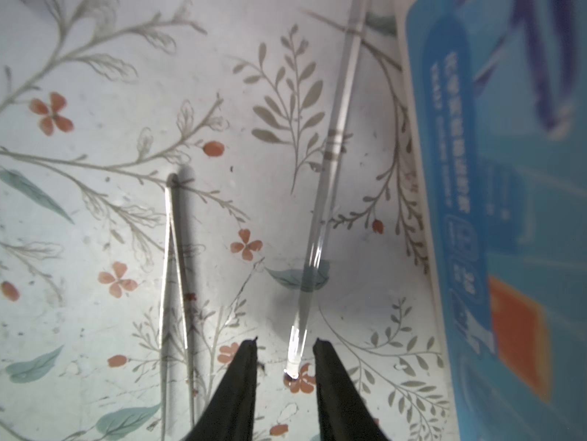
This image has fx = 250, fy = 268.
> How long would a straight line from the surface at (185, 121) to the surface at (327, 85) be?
about 56 mm
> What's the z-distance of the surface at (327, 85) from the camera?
about 95 mm
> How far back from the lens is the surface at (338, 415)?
about 62 mm
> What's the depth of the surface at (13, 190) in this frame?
about 89 mm
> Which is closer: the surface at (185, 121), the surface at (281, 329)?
the surface at (185, 121)
